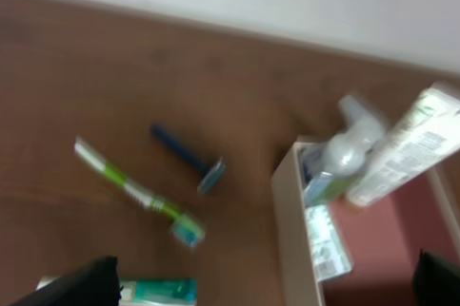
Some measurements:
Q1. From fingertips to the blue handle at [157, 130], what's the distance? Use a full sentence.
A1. Right now, the blue handle at [157, 130] is 13.7 inches from the gripper tips.

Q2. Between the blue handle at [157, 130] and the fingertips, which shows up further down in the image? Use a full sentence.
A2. In the image, the fingertips appear further down.

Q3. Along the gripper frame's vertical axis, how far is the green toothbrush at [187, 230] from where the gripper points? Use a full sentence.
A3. The up/down move of the end effector in its own frame that lines it up with the green toothbrush at [187, 230] is 6.1 inches down.

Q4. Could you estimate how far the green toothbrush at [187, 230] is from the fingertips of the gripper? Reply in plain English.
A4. Straight-line range from the fingertips to the green toothbrush at [187, 230]: 10.8 inches.

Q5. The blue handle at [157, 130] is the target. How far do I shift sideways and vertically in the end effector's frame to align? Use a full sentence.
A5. The alignment correction needed for the blue handle at [157, 130] in the end effector's frame is 5.3 inches left and 2.8 inches down.

